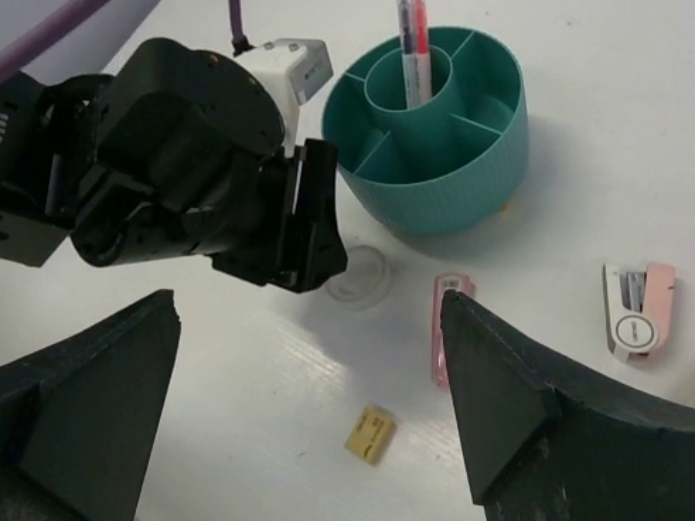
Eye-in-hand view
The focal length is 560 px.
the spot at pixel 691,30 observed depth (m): 0.454
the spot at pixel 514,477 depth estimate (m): 0.093
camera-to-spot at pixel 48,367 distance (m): 0.090
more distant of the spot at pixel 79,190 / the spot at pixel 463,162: spot at pixel 463,162
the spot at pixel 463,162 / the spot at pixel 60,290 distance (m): 0.435
